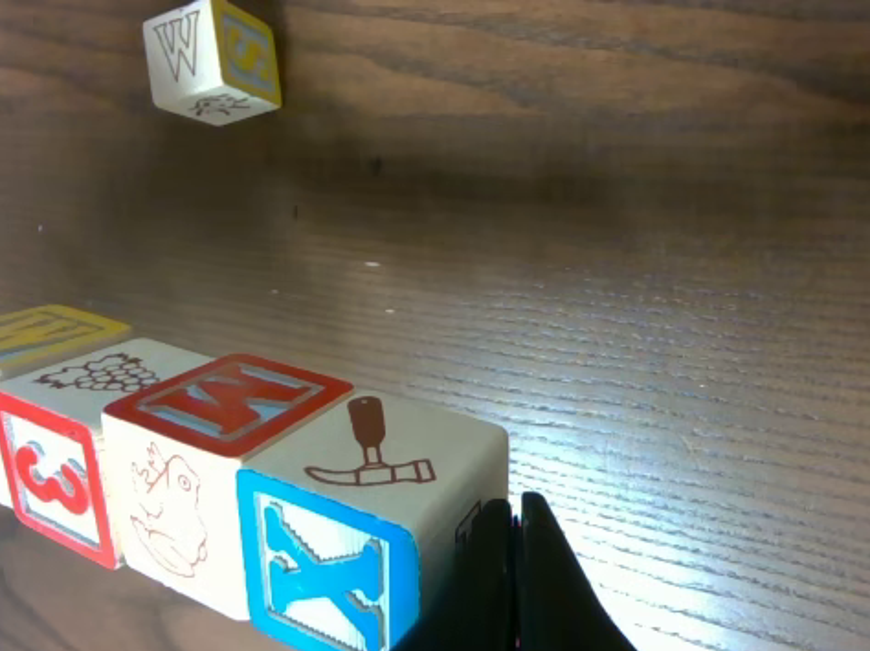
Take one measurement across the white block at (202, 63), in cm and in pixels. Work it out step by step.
Physical span ≈ 4.1 cm
Edge pixels: (148, 71), (274, 54)
Span in the image = √((274 - 148)² + (71 - 54)²) = 127 px
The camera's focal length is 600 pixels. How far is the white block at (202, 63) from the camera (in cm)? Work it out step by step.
Depth = focal length × physical span / span in the image = 600 × 4.1 / 127 = 19.4 cm
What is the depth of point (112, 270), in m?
0.252
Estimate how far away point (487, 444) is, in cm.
9.4
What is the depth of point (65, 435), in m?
0.098
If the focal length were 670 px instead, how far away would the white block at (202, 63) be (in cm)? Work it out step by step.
Depth = focal length × physical span / span in the image = 670 × 4.1 / 127 = 21.6 cm
